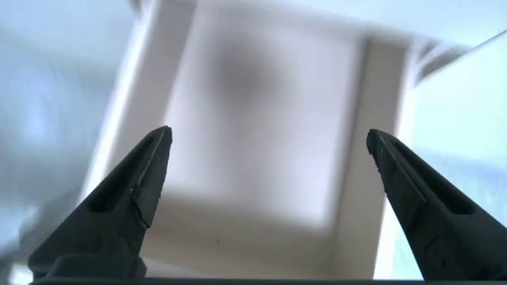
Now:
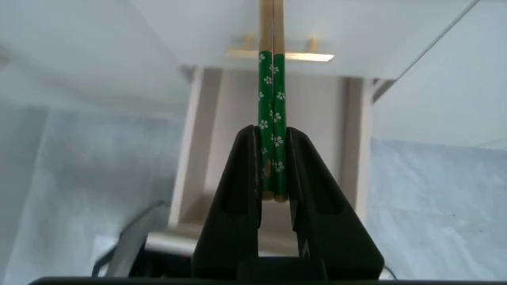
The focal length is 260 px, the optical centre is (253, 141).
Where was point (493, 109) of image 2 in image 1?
out of view
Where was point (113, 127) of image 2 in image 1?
[43, 91]
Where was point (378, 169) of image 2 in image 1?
hidden
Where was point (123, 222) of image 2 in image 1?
[42, 216]
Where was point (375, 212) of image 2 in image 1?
hidden
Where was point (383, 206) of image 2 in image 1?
hidden
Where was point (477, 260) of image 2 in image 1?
out of view
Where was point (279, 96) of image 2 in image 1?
moved
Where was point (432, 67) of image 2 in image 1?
out of view
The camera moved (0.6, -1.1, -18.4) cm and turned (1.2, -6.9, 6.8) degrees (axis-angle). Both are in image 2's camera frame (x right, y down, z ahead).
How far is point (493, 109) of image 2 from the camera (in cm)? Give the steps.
In image 1: out of view, so can't triangulate
Depth ≈ 53.1 cm
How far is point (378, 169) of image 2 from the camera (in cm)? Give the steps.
In image 1: hidden, so can't triangulate
Depth ≈ 91.9 cm
